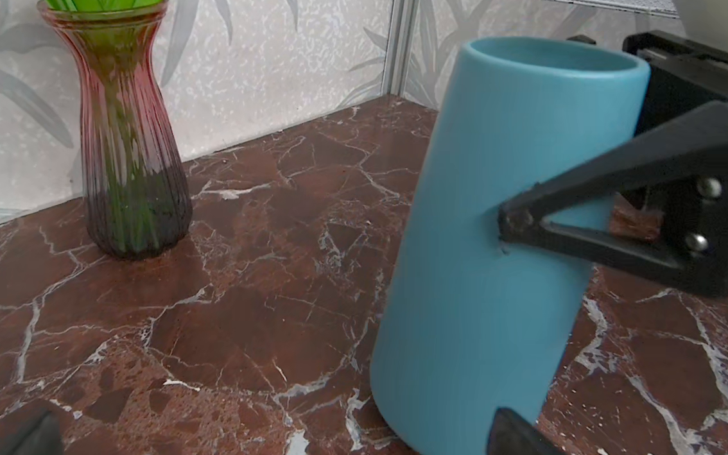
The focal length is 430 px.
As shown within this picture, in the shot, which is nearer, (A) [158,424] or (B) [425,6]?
(A) [158,424]

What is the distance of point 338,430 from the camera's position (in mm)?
302

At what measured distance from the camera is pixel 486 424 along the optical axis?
0.250m

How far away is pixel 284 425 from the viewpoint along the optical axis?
29.7 cm

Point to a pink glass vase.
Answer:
[126, 124]

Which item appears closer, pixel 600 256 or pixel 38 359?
pixel 600 256

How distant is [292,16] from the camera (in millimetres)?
639

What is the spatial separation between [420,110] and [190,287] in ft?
1.754

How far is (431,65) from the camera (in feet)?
2.722

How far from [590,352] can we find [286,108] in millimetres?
518

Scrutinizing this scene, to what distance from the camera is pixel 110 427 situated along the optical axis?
0.881 ft

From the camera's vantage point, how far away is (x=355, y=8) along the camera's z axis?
0.734 metres

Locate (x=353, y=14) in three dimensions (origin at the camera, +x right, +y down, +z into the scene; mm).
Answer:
(-21, -347, 737)

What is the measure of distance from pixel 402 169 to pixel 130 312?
1.266ft

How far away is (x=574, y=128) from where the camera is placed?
0.625 ft

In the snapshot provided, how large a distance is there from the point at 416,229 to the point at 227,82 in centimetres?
47.2

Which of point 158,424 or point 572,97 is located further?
point 158,424

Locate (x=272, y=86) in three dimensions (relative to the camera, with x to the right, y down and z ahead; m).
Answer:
(-0.149, -0.212, 0.666)

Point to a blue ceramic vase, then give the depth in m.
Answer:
[499,272], 0.213 m
